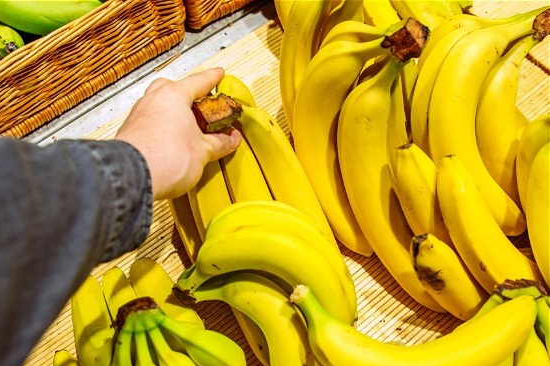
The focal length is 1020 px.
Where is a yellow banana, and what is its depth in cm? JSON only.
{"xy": [377, 178], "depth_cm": 76.9}
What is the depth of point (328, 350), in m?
0.659
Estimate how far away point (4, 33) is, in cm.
97.1
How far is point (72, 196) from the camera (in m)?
0.561
